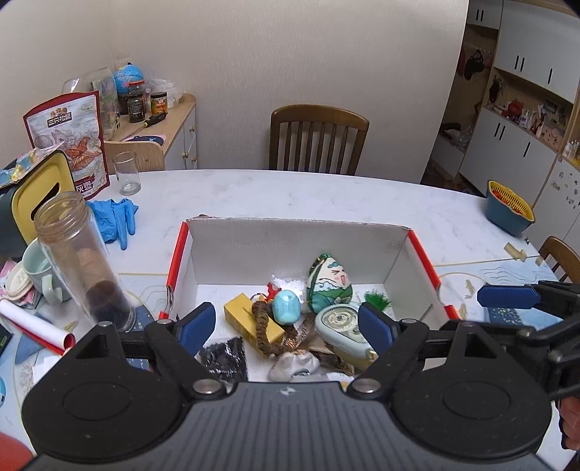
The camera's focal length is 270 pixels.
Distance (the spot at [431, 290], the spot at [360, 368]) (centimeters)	12
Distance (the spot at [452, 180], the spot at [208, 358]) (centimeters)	300
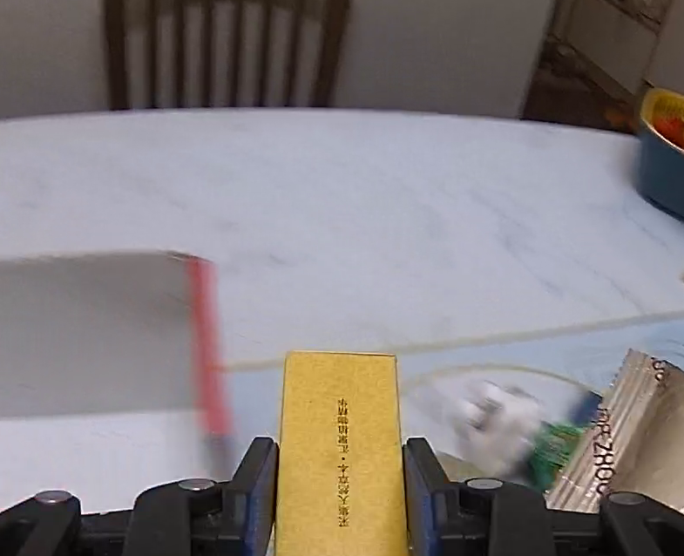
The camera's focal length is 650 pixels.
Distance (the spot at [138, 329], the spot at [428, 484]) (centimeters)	21
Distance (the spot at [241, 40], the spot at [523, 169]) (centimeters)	74
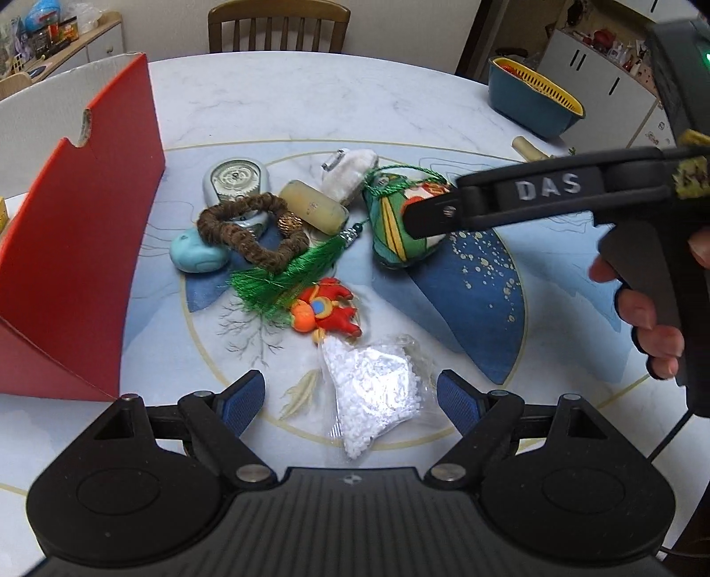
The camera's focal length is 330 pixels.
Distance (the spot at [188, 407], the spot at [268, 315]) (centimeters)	10
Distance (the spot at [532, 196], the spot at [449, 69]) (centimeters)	137
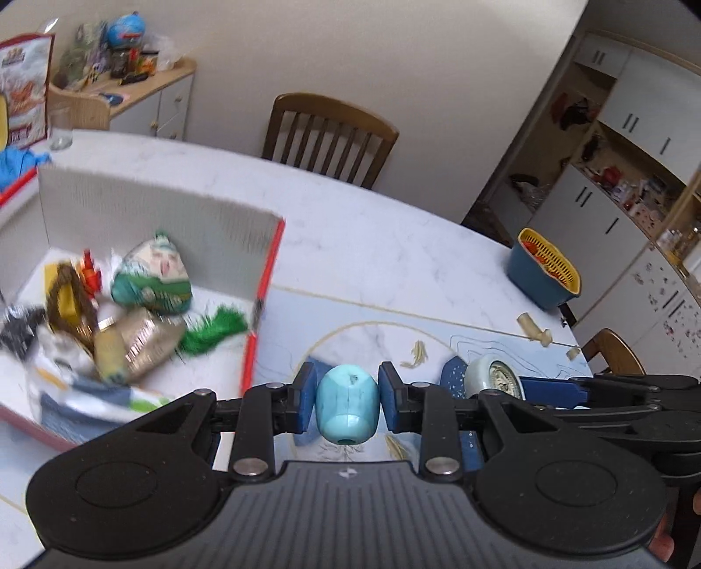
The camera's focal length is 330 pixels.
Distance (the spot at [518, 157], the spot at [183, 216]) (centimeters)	318
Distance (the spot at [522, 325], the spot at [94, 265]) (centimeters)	60
